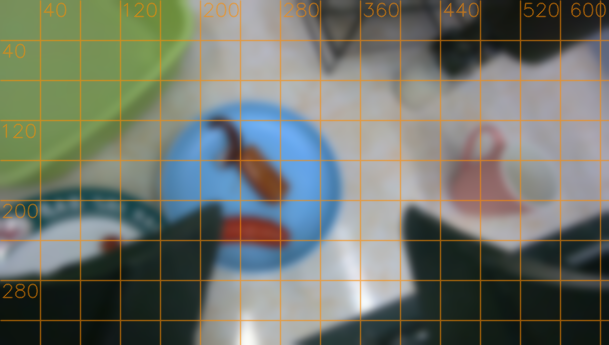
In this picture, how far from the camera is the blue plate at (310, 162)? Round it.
About 39 cm.

